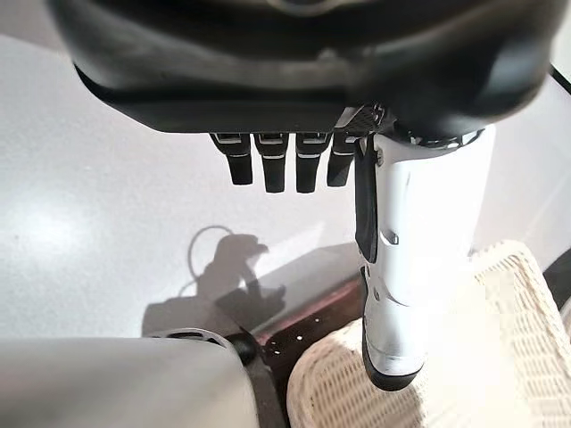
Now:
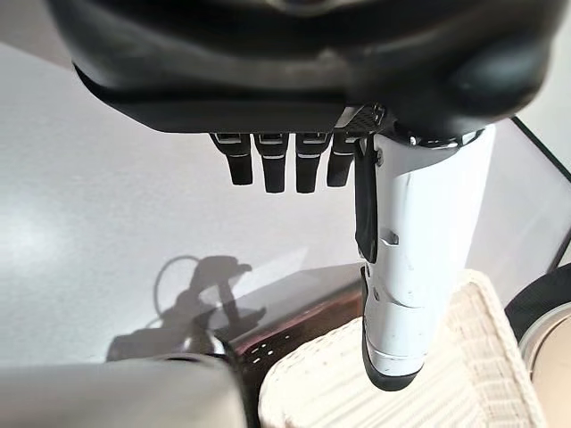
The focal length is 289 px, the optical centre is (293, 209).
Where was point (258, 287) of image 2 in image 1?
[278, 267]
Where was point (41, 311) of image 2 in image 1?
[68, 302]
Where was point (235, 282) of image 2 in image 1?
[253, 262]
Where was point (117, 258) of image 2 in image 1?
[135, 246]
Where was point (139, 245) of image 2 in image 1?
[156, 232]
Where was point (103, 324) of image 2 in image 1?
[128, 311]
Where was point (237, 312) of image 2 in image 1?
[260, 292]
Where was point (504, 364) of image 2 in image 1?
[546, 339]
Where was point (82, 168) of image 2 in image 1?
[91, 158]
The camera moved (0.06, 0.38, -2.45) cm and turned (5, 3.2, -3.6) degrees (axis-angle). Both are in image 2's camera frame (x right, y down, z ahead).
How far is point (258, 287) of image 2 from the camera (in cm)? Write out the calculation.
Same point in image 1: (278, 267)
Lens distortion: small
Corrected for the turn = (278, 267) rotated by (-5, -3.2, 3.6) degrees = (257, 293)
Shift in y = 293 - 287 = 6 px, too small to triangulate
Depth by eye: about 59.0 cm
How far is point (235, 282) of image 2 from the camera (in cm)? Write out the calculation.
Same point in image 1: (253, 262)
Lens distortion: small
Corrected for the turn = (253, 262) rotated by (-5, -3.2, 3.6) degrees = (231, 286)
Shift in x = 231 - 235 = -4 px, too small to triangulate
Depth by eye: about 57.7 cm
